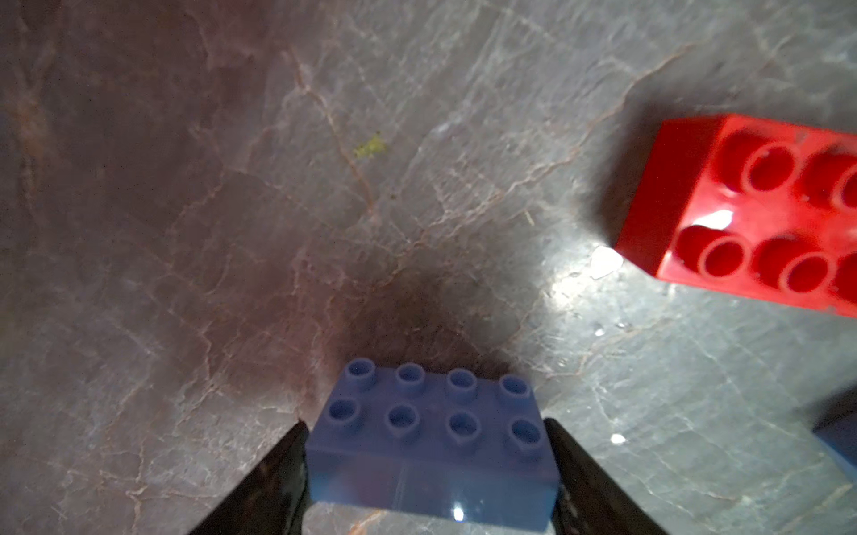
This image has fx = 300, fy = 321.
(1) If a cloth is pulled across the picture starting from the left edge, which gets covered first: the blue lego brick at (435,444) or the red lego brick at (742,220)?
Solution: the blue lego brick
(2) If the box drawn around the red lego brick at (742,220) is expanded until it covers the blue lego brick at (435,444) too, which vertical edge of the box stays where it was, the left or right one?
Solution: right
